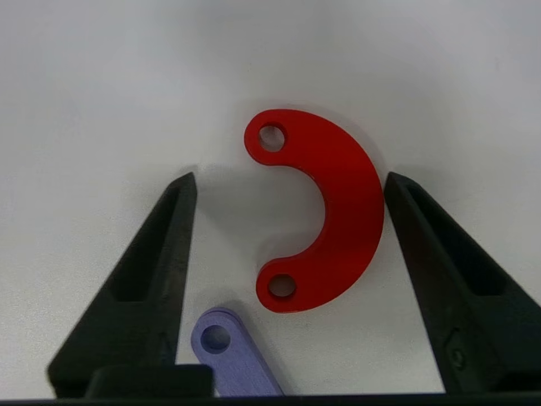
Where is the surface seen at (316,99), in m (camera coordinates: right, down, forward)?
(0.016, -0.037, 0.129)

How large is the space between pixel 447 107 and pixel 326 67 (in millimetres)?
45

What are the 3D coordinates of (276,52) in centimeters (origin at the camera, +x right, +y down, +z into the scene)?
(0.2, -5.4, 12.9)

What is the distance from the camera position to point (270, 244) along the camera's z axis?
0.429 ft

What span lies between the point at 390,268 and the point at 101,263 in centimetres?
10.5

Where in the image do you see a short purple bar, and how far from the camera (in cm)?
[236, 360], 12.5 cm

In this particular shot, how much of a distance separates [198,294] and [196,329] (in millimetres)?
12

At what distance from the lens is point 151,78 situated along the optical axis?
0.130m

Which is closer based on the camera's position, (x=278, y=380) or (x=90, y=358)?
(x=90, y=358)

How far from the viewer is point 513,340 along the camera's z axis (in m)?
0.068

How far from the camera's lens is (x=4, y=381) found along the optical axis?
13.5cm

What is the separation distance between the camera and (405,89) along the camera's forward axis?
12.8 centimetres

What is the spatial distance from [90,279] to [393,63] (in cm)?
13.4

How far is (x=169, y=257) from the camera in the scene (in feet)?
0.287

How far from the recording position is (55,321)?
134 millimetres

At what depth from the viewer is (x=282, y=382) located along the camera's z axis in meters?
0.132

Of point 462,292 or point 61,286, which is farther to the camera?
point 61,286
